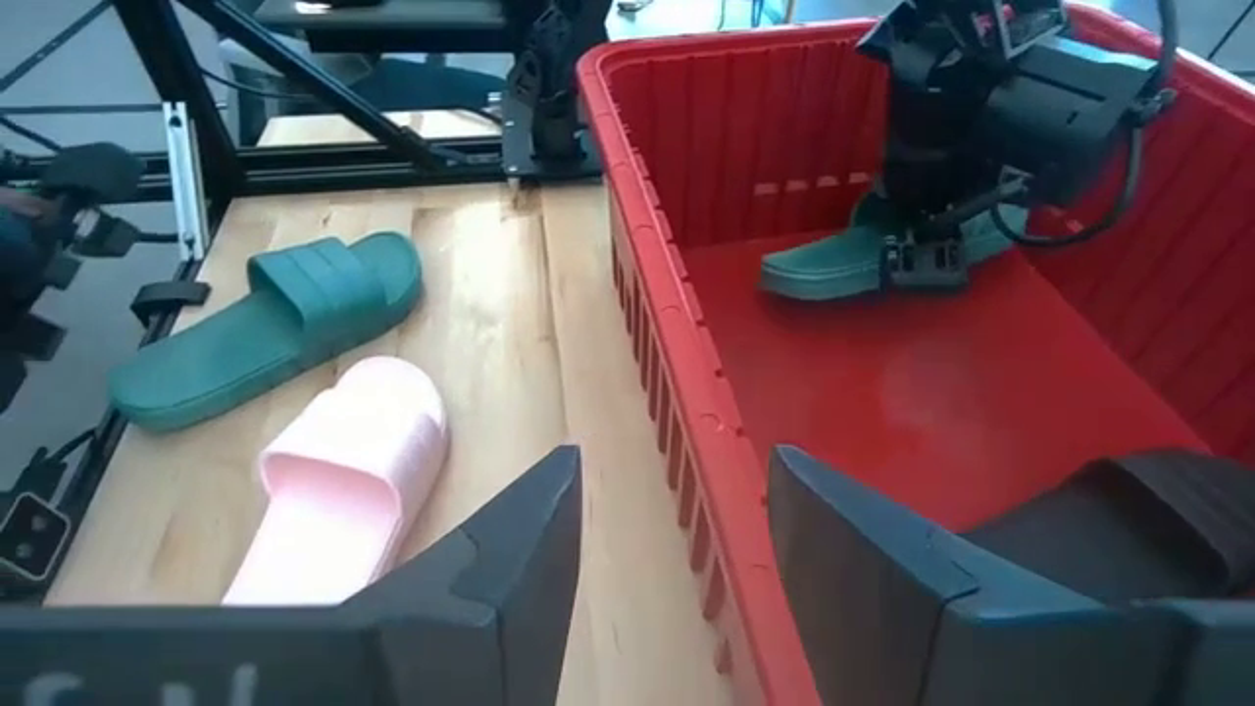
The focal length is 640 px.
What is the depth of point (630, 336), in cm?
56.5
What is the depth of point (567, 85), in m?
0.662
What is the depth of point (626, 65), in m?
0.487
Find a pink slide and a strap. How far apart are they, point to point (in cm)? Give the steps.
Pink slide: at (350, 463), depth ≈ 39.5 cm
Strap: at (316, 273), depth ≈ 51.9 cm
Difference in the image plane ≈ 15.7 cm
Depth difference = 51.9 - 39.5 = 12.4 cm
Distance = sqrt(difference in the image plane^2 + depth difference^2) = sqrt(15.7^2 + 12.4^2) = 20.0 cm
